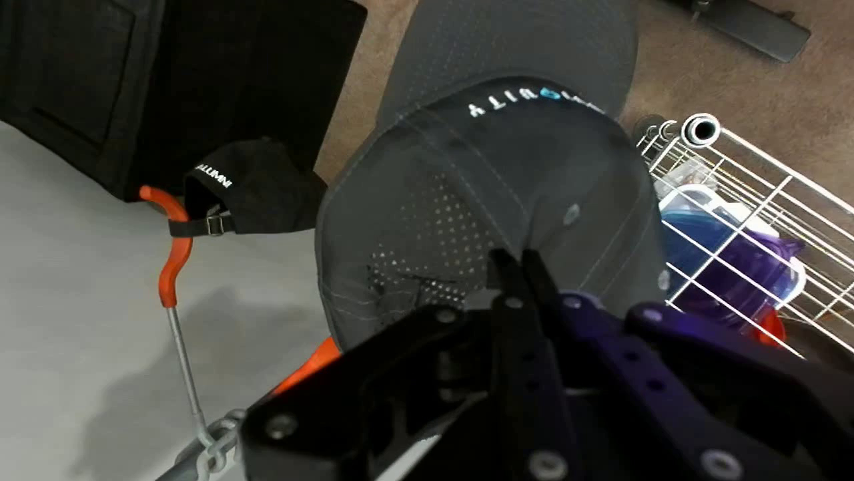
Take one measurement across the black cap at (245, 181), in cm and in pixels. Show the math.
Actual size ≈ 10.9 cm
Endpoints: (244, 141), (248, 233)
Size in the image = √((248 - 244)² + (233 - 141)²) = 92 px
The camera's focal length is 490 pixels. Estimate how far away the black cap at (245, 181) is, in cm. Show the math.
Distance from the camera = focal length · actual size / size in the image = 490 · 10.9 / 92 = 58.1 cm
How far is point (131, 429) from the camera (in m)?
0.735
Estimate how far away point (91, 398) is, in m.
0.754
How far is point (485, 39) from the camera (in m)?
0.215
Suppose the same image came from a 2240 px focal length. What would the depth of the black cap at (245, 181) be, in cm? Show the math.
Distance from the camera = focal length · actual size / size in the image = 2240 · 10.9 / 92 = 265.4 cm
